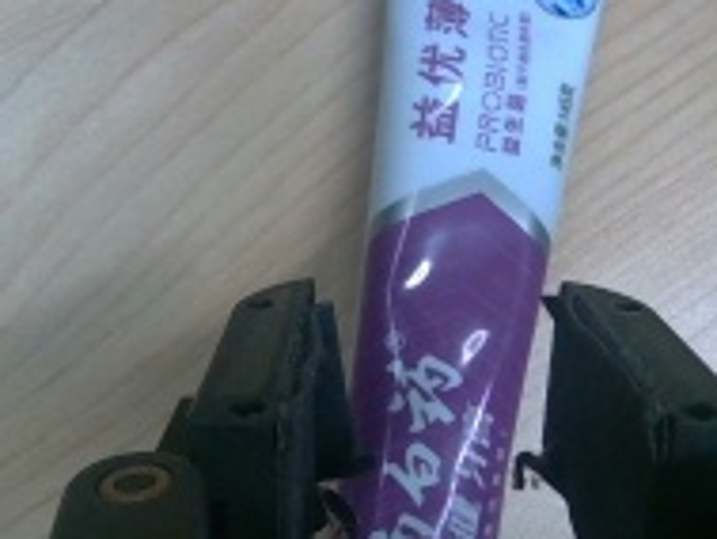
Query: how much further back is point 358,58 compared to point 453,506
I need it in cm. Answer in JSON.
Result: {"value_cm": 3.1}
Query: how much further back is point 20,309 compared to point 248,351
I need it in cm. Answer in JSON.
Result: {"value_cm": 6.8}
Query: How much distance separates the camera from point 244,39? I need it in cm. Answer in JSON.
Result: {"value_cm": 16.4}
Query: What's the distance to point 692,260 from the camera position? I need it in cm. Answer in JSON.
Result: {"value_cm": 16.8}
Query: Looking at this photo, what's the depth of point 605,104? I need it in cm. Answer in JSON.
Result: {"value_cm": 16.9}
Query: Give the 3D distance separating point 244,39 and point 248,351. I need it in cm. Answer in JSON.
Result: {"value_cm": 9.3}
